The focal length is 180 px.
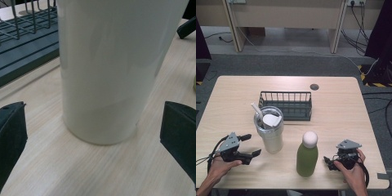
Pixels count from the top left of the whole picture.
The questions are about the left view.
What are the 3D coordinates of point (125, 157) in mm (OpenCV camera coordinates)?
(24, 52, 159)

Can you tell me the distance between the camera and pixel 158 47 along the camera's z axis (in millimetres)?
111

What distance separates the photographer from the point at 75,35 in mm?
106

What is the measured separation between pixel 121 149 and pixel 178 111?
0.091 meters

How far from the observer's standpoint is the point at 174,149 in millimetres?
90

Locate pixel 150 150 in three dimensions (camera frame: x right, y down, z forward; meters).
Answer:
(0.048, 0.049, 0.168)

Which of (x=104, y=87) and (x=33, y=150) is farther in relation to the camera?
(x=33, y=150)

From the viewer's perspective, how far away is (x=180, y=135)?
0.085m

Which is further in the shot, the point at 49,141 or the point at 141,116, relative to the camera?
the point at 141,116

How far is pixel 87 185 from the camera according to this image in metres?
0.136

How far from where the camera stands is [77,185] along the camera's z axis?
0.135 metres

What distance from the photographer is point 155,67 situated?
12.5cm

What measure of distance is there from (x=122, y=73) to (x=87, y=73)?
22 mm

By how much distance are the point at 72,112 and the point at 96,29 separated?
7.6cm

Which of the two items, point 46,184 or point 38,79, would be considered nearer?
point 46,184

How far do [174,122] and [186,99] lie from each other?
0.161 metres

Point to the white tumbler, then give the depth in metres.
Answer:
[111, 68], 0.113 metres

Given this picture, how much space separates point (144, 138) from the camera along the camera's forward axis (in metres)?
0.178
